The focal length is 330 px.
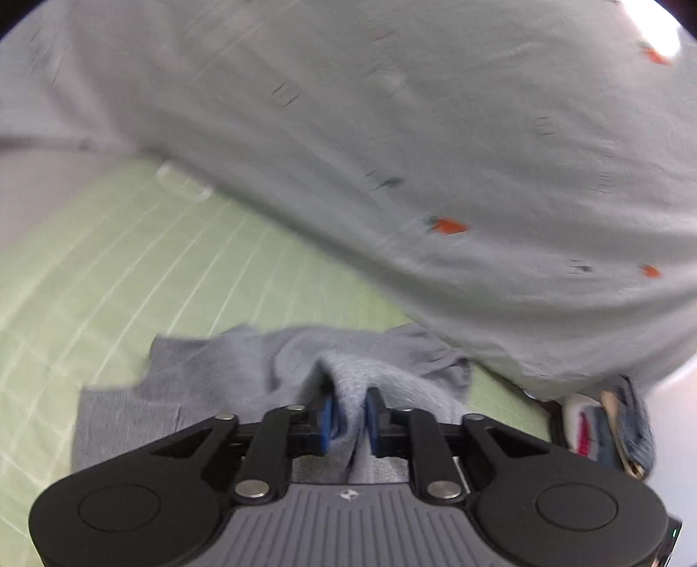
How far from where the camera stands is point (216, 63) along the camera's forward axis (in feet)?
1.049

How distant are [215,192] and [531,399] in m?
0.924

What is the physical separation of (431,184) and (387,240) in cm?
11.8

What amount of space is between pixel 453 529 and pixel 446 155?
1.614 ft

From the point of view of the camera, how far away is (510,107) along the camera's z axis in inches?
13.90

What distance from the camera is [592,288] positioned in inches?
20.86

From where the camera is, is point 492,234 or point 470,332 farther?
point 470,332

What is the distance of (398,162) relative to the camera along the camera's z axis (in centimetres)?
44.6

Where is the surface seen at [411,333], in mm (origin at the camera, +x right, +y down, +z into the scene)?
(106, 25, 530)

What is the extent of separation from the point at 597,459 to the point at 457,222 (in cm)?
68.8

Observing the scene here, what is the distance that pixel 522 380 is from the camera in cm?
69.3

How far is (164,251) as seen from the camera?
33.8cm

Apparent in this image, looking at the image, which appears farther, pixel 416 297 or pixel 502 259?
pixel 416 297

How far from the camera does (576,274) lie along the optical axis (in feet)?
1.720

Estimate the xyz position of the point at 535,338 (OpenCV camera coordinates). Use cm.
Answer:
(42.4, 4.5, 64.2)

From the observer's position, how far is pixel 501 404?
653mm

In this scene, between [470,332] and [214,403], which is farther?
[470,332]

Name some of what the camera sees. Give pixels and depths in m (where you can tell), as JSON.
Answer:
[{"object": "green mat", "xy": [130, 279], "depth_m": 0.289}, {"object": "grey hoodie", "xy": [244, 371]}, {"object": "carrot-print sheet", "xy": [392, 130], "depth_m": 0.412}]
